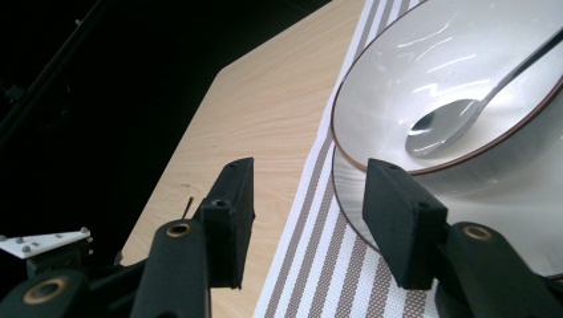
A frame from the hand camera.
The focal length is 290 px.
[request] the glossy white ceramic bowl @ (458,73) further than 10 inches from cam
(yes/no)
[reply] No.
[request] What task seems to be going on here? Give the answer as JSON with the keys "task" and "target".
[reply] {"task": "reaching toward or handling tableware", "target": "bowl with a spoon in it"}
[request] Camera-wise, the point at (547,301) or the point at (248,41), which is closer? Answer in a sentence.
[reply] Of the point at (547,301) and the point at (248,41), the shallower in depth is the point at (547,301).
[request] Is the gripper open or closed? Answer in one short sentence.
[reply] The gripper is open.
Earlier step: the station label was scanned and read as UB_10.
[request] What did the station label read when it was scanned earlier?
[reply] UB_10
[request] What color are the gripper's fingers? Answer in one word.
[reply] Black
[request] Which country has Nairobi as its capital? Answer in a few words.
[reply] Kenya
